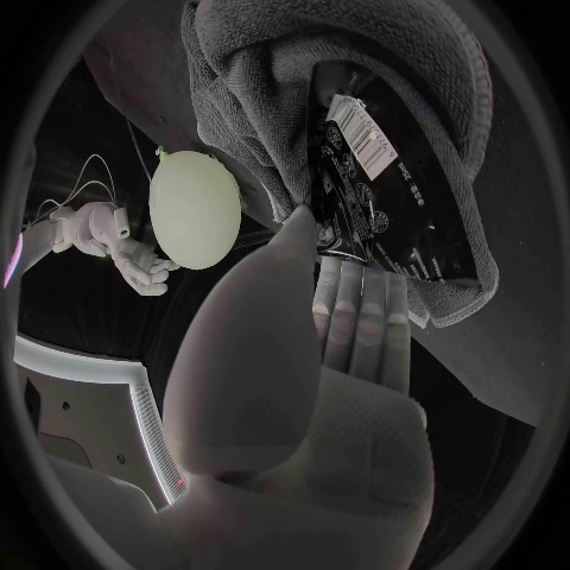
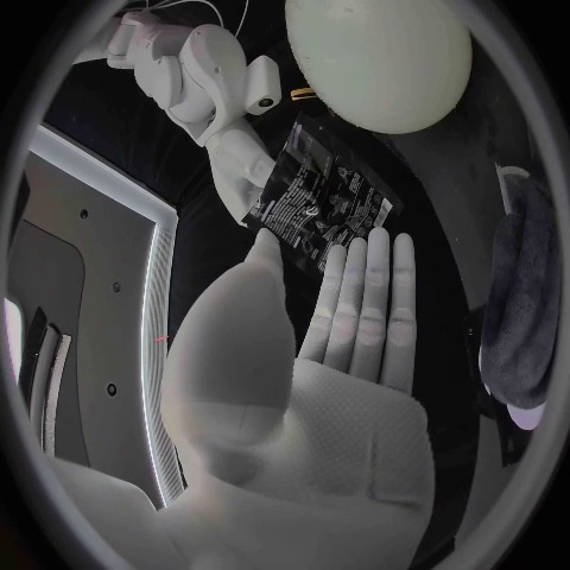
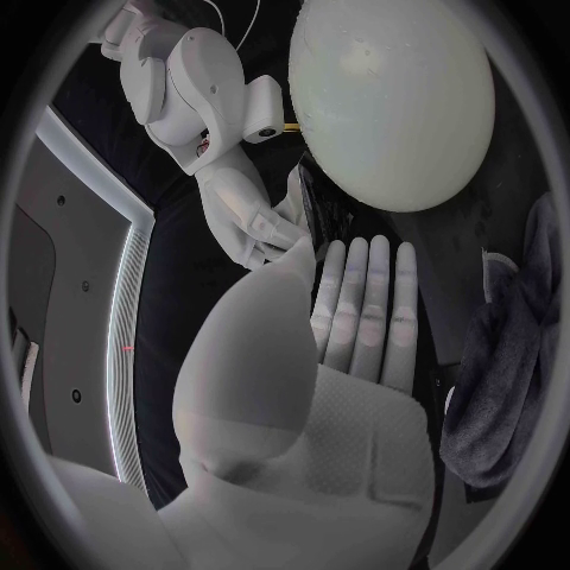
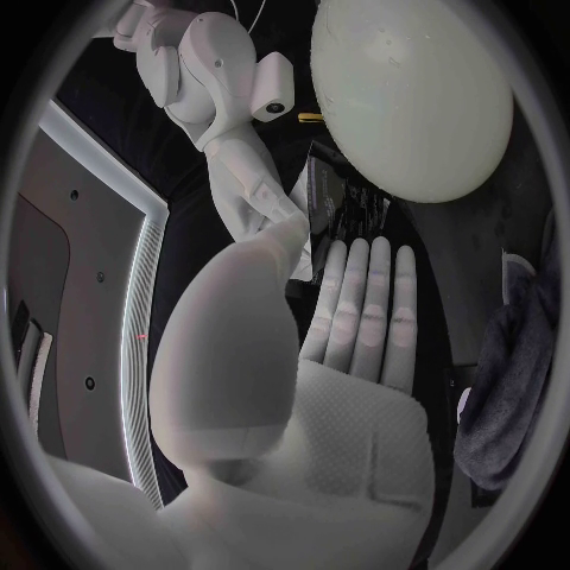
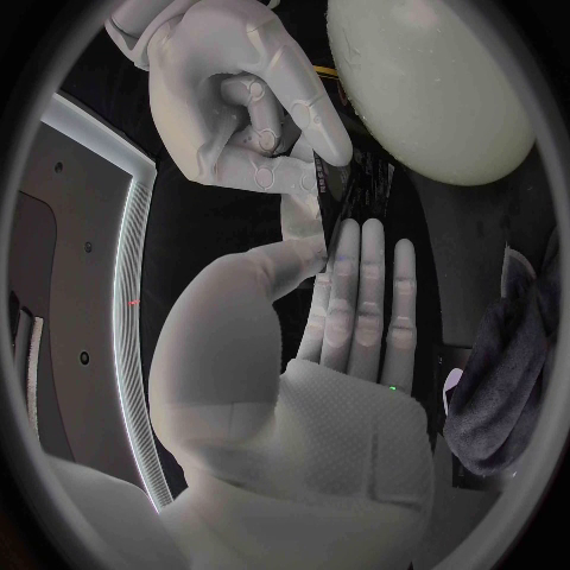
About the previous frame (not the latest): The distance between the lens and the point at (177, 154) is 0.898 m.
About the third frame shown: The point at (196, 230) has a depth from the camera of 0.867 m.
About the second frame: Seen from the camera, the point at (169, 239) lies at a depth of 1.178 m.
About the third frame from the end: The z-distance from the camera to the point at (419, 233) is 0.201 m.
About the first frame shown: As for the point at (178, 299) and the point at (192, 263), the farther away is the point at (178, 299).
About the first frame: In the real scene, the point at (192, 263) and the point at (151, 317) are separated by 1.387 m, point to point.
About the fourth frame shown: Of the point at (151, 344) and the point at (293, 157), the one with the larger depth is the point at (151, 344).
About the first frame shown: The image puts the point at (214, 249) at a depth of 0.255 m.
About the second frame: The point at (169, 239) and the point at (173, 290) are 0.396 m apart.
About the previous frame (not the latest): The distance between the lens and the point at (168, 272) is 0.978 m.
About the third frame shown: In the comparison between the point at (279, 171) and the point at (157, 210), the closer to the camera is the point at (279, 171).
